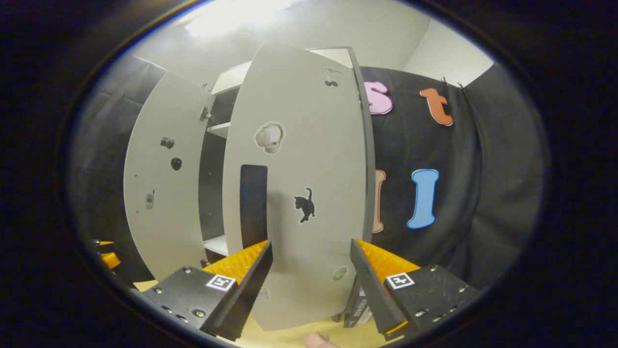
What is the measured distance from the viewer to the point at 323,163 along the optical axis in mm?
257

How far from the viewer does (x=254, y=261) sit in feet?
0.335

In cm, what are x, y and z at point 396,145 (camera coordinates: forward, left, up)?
(59.2, -37.9, 14.3)

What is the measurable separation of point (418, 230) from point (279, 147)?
0.732m

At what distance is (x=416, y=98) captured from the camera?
567 millimetres

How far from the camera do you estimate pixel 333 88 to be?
28.0 cm

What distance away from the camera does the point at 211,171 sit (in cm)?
48.0

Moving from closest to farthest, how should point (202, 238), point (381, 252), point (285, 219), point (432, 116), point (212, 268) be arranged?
point (212, 268), point (381, 252), point (285, 219), point (202, 238), point (432, 116)

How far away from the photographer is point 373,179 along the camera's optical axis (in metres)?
0.299

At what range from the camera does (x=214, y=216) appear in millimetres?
481

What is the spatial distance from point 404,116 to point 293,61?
58.5cm

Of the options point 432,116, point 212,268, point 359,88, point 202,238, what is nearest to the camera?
point 212,268

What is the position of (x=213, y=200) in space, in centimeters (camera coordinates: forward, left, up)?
(48.9, 34.8, -10.5)

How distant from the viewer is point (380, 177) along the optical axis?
1.982 feet

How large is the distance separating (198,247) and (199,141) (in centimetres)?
39.2

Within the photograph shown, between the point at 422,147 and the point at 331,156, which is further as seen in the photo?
the point at 422,147

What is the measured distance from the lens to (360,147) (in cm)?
29.5

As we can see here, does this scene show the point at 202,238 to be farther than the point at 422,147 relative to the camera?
No

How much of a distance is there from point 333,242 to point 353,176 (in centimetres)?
14.4

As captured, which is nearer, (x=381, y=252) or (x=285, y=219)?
(x=381, y=252)

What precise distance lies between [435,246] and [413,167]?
1.616ft

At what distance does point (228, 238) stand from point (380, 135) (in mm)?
667

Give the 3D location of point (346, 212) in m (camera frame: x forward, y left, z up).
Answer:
(0.273, -0.068, -0.079)
